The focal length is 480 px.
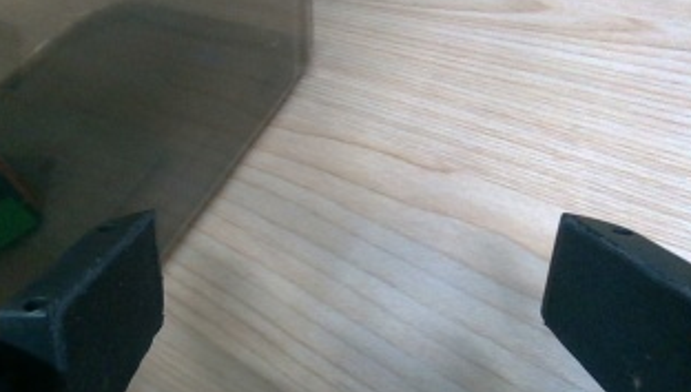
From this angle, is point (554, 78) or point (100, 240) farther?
point (554, 78)

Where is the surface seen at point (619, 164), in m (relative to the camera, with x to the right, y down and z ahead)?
(0.081, -0.009, 0.150)

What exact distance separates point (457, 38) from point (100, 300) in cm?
16.6

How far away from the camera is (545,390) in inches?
4.43

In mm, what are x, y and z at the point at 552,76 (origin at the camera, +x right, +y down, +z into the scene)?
(72, -41, 176)

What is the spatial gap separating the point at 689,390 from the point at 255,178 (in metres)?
0.121

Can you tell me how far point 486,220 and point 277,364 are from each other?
71 millimetres

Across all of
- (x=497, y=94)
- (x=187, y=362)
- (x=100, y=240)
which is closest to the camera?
(x=100, y=240)

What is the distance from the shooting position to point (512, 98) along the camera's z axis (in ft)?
0.560

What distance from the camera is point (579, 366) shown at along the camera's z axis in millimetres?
116

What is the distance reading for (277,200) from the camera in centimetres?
15.0

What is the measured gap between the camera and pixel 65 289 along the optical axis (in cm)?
6.1

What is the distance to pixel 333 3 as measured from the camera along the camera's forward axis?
0.701 feet

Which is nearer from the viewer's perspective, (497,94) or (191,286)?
(191,286)

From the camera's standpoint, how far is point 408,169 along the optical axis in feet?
0.507

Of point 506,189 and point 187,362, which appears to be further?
point 506,189

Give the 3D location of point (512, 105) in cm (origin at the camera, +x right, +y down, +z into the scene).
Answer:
(5.6, -3.0, 16.9)

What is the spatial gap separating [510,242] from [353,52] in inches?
3.88

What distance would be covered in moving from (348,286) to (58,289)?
8.2 centimetres

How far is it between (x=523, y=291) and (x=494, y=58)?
0.094 metres

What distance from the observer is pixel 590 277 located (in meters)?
0.087

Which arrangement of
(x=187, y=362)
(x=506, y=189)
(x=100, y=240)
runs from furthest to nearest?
(x=506, y=189) > (x=187, y=362) > (x=100, y=240)

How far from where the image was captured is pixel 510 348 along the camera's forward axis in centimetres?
11.9
